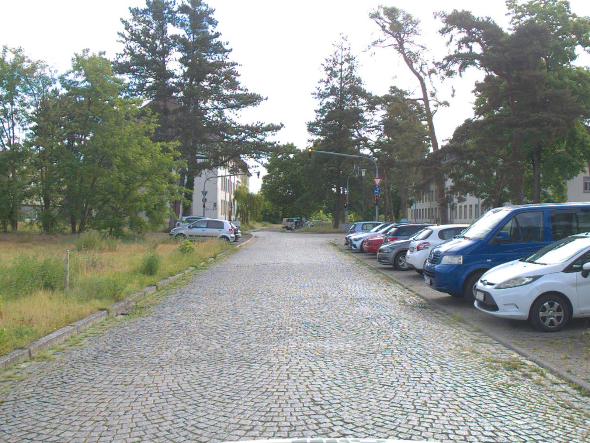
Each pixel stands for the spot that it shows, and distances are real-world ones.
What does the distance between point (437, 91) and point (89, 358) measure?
4876 centimetres

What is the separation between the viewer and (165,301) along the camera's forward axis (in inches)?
469

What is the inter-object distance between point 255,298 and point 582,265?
5.92 m

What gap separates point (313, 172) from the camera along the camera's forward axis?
7709 cm

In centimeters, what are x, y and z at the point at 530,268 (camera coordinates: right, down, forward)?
(374, 72, 942)

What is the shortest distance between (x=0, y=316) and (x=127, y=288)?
331cm

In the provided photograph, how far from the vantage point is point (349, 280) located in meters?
15.6

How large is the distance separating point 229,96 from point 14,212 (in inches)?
993

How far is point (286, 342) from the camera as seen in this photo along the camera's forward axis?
7.64m

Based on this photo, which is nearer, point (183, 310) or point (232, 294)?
point (183, 310)

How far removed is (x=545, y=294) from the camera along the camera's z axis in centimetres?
916

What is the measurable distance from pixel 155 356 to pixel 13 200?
2680 centimetres

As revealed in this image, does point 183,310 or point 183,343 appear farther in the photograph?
point 183,310

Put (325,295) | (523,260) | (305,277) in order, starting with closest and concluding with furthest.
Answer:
(523,260) → (325,295) → (305,277)

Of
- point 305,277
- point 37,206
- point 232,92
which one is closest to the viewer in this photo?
point 305,277

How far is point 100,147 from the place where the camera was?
30.8m

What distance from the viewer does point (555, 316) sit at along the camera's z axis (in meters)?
9.00

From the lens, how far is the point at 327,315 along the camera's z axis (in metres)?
9.89

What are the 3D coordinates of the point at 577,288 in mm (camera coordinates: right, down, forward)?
(4335, 972, 9055)

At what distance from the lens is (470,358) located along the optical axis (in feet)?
23.8

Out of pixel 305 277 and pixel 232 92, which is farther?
pixel 232 92

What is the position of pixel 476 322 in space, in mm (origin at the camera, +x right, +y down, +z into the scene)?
(2973, 1579, 9725)

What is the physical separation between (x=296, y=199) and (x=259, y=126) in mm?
22434
